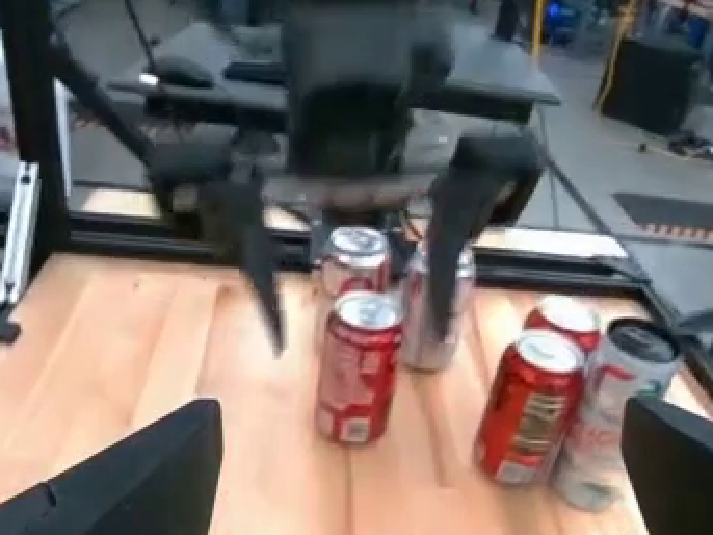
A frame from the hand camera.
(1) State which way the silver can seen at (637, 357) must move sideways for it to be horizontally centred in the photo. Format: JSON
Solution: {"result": "left"}
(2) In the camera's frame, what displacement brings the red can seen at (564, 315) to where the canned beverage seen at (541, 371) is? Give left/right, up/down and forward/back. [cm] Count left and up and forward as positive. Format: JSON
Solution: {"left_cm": 3.6, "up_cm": -4.1, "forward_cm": -6.4}
